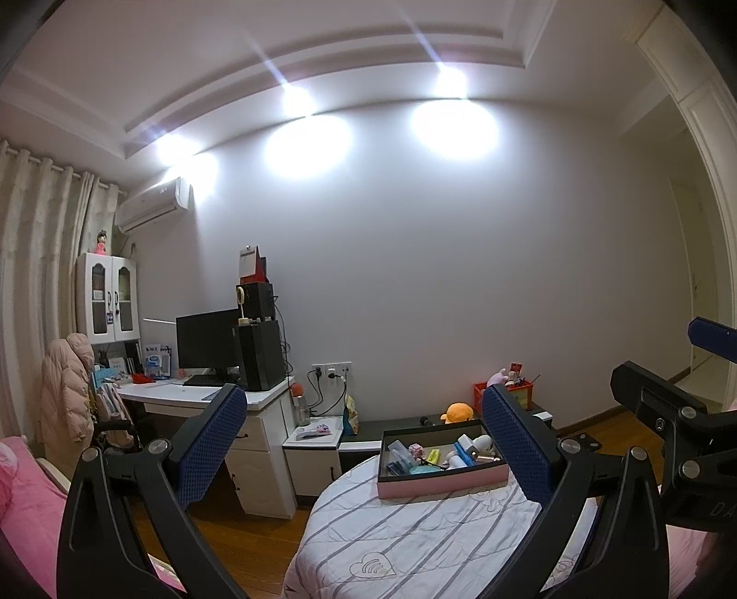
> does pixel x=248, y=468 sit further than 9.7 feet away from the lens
nope
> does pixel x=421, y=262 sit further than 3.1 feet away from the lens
yep
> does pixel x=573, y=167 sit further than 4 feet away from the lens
yep
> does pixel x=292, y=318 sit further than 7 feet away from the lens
nope
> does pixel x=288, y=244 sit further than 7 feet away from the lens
nope
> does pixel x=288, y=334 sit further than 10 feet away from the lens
nope
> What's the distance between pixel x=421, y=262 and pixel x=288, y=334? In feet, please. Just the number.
3.0
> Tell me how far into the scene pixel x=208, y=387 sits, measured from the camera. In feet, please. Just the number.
5.0
